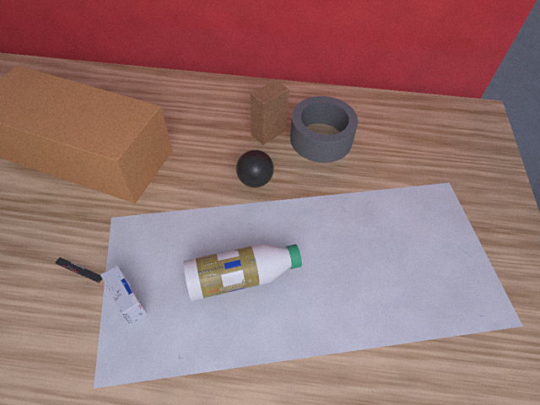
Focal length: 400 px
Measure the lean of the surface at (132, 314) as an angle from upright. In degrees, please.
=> 0°
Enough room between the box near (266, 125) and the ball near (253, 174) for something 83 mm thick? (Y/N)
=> N
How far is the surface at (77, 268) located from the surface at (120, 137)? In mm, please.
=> 181 mm
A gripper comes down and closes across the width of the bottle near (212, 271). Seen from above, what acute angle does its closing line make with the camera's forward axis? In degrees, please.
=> 15°
